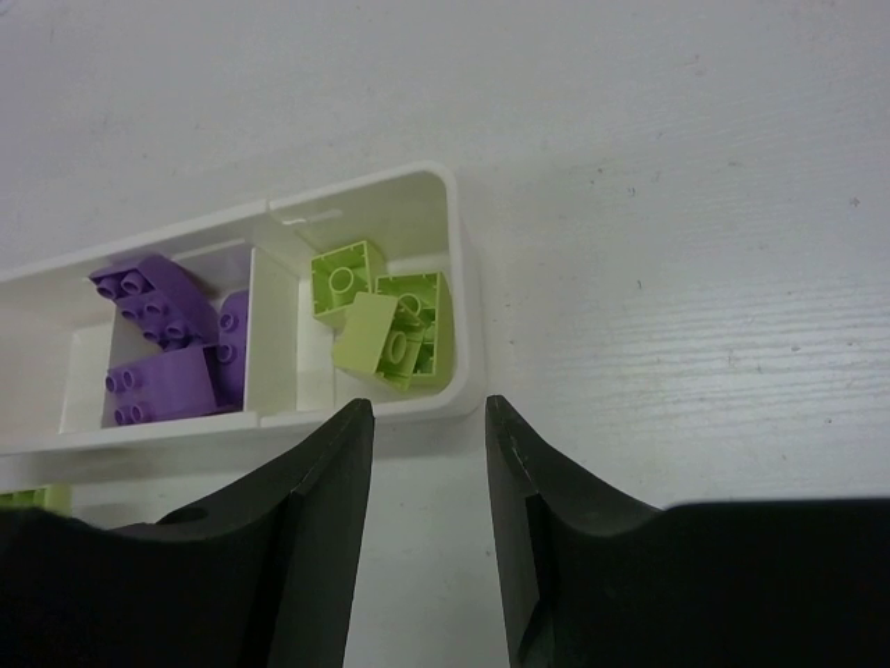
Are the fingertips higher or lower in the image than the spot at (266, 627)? higher
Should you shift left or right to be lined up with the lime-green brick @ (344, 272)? left
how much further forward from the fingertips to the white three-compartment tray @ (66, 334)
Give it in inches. 5.4
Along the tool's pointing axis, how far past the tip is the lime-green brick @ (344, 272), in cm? 11.1
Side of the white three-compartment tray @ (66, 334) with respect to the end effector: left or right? left
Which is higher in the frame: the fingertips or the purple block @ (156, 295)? the purple block @ (156, 295)
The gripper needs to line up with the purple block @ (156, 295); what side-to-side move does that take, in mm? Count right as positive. -134
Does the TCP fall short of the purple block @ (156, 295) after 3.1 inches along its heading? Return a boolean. true
